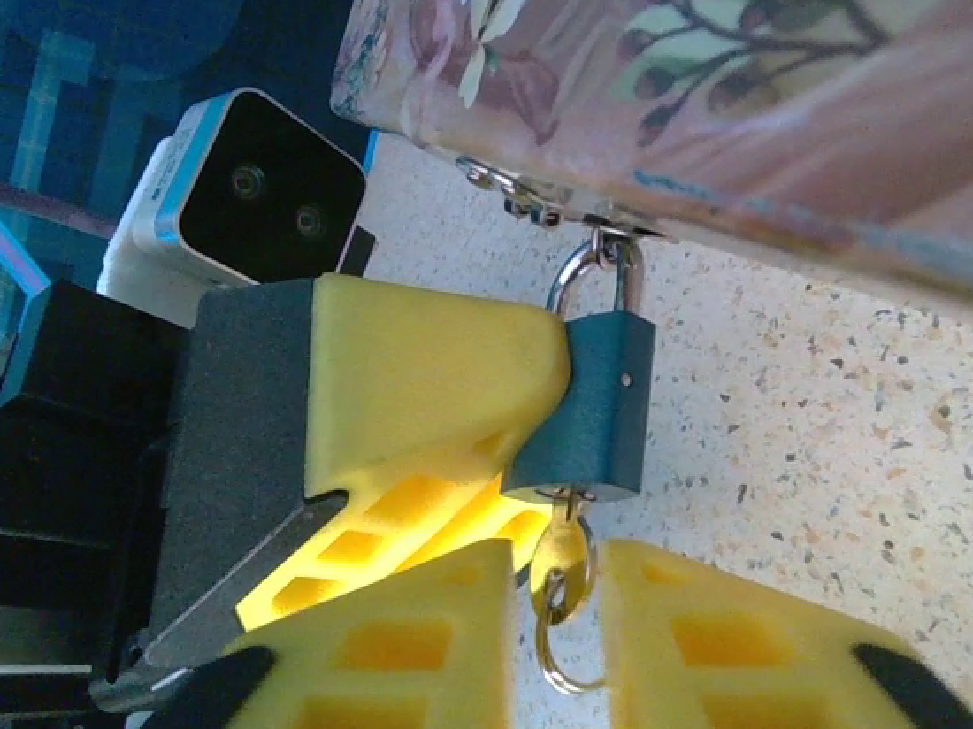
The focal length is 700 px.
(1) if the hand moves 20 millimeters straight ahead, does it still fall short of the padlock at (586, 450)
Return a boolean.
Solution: False
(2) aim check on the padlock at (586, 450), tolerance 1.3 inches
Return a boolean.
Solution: True
